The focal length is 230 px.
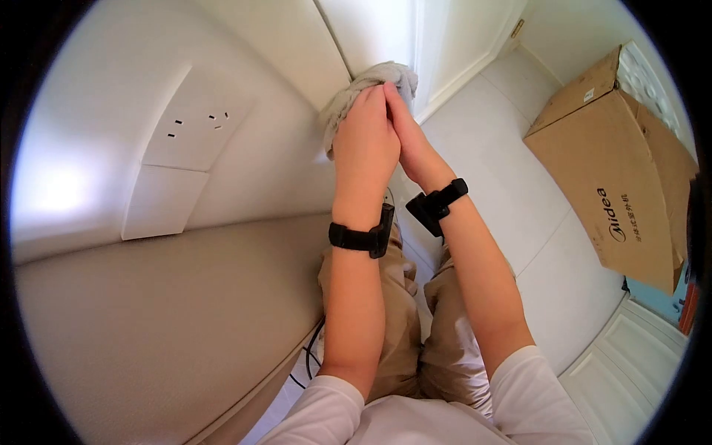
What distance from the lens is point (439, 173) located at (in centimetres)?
26.3

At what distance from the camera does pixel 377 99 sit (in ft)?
0.798

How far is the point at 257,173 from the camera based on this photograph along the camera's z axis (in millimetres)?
259

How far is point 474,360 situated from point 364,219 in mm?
319

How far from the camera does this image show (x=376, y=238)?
0.250 meters

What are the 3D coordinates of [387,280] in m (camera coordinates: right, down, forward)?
(0.044, 0.074, 0.329)

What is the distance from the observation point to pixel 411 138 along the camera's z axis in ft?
0.847

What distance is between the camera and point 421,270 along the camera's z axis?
0.922 meters

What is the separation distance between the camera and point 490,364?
0.744 feet

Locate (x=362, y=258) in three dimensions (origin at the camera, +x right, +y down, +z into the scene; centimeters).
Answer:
(0.6, 3.1, 25.2)

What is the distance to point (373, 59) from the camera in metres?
0.272

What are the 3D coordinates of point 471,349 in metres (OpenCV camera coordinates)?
(0.195, 0.205, 0.317)

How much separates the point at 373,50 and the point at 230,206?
0.309 m

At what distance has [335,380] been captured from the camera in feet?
0.827

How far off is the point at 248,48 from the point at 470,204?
291 millimetres

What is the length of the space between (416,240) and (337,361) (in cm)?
65.9
